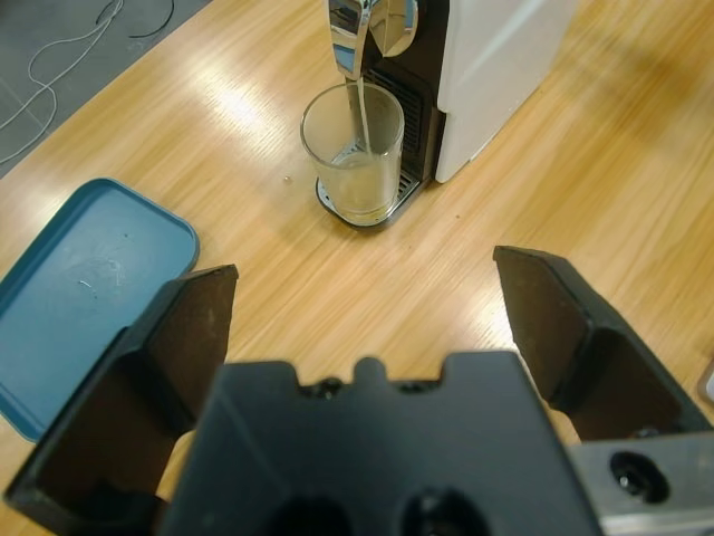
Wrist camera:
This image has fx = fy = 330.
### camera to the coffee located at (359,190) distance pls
26.0 cm

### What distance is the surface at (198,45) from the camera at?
41.5 cm

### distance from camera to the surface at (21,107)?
148.5 cm

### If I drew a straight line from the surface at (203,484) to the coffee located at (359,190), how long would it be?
24.1 cm

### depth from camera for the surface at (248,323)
31.0 cm

